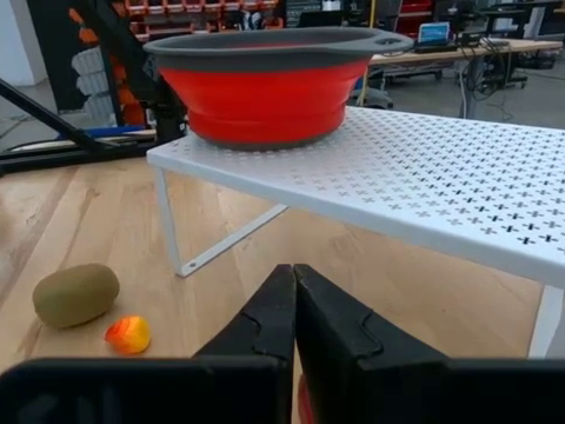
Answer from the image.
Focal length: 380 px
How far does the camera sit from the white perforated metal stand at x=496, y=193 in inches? 8.6 inches
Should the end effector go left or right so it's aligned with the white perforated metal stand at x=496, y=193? right
